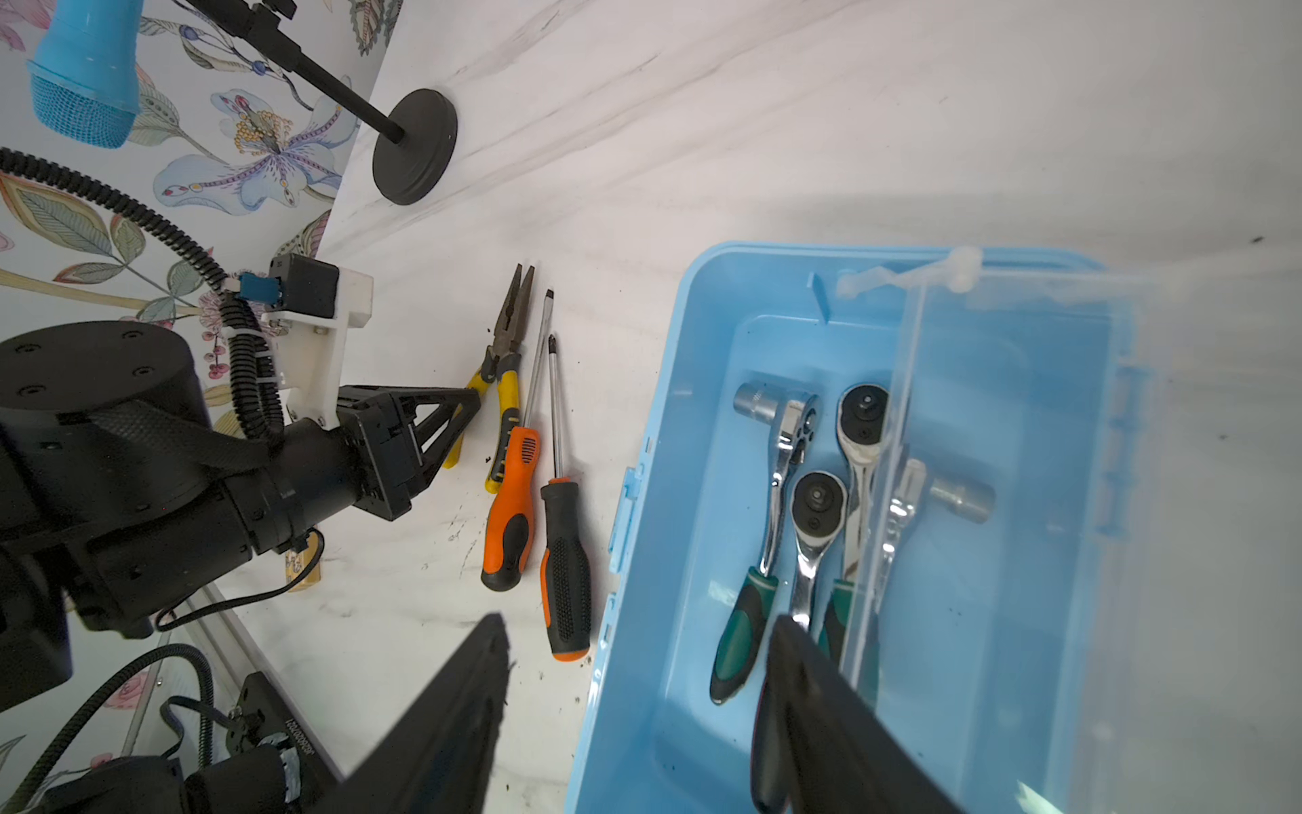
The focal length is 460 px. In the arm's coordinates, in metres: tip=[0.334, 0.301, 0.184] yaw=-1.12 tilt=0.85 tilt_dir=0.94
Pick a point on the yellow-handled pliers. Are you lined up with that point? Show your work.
Yellow-handled pliers: pixel (499, 368)
Going straight down, the gripper lands at: (783, 564)
Gap right in the picture ≈ -0.196 m
Gap up in the picture ≈ 0.126 m
Picture right, in the arm's axes = (cos(yaw), sin(yaw)) = (cos(-1.12), sin(-1.12)) = (0.436, -0.900)
Picture up, in the arm's axes = (-sin(yaw), cos(yaw)) = (0.900, 0.436)
Move = gap right × picture right + gap up × picture up = -0.196 × (0.436, -0.900) + 0.126 × (0.900, 0.436) = (0.028, 0.231) m
New position = tip + move = (0.334, 0.301) + (0.028, 0.231) = (0.362, 0.532) m
Length of the move = √(0.028² + 0.231²) = 0.233 m
Lined up (within 0.02 m)? 0.233 ≥ 0.02, so no
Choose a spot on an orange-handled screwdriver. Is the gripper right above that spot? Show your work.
Orange-handled screwdriver: pixel (508, 538)
Going straight down, the gripper lands at: (783, 564)
Gap right in the picture ≈ -0.168 m
Gap up in the picture ≈ 0.011 m
Picture right, in the arm's axes = (cos(yaw), sin(yaw)) = (cos(-1.12), sin(-1.12)) = (0.436, -0.900)
Picture up, in the arm's axes = (-sin(yaw), cos(yaw)) = (0.900, 0.436)
Move = gap right × picture right + gap up × picture up = -0.168 × (0.436, -0.900) + 0.011 × (0.900, 0.436) = (-0.063, 0.156) m
New position = tip + move = (0.334, 0.301) + (-0.063, 0.156) = (0.271, 0.457) m
Length of the move = √((-0.063)² + 0.156²) = 0.168 m
Lined up (within 0.02 m)? 0.168 ≥ 0.02, so no
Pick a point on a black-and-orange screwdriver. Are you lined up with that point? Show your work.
Black-and-orange screwdriver: pixel (567, 578)
Going straight down, the gripper lands at: (783, 564)
Gap right in the picture ≈ -0.121 m
Gap up in the picture ≈ -0.009 m
Picture right, in the arm's axes = (cos(yaw), sin(yaw)) = (cos(-1.12), sin(-1.12)) = (0.436, -0.900)
Picture up, in the arm's axes = (-sin(yaw), cos(yaw)) = (0.900, 0.436)
Move = gap right × picture right + gap up × picture up = -0.121 × (0.436, -0.900) + (-0.009) × (0.900, 0.436) = (-0.061, 0.105) m
New position = tip + move = (0.334, 0.301) + (-0.061, 0.105) = (0.273, 0.406) m
Length of the move = √((-0.061)² + 0.105²) = 0.121 m
Lined up (within 0.02 m)? 0.121 ≥ 0.02, so no
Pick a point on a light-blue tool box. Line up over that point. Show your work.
Light-blue tool box: pixel (1014, 351)
Going straight down, the gripper lands at: (783, 564)
Gap right in the picture ≈ 0.112 m
Gap up in the picture ≈ 0.090 m
Picture right, in the arm's axes = (cos(yaw), sin(yaw)) = (cos(-1.12), sin(-1.12)) = (0.436, -0.900)
Picture up, in the arm's axes = (-sin(yaw), cos(yaw)) = (0.900, 0.436)
Move = gap right × picture right + gap up × picture up = 0.112 × (0.436, -0.900) + 0.090 × (0.900, 0.436) = (0.130, -0.062) m
New position = tip + move = (0.334, 0.301) + (0.130, -0.062) = (0.464, 0.239) m
Length of the move = √(0.130² + (-0.062)²) = 0.144 m
Lined up before the move (within 0.02 m)? 0.144 ≥ 0.02, so no
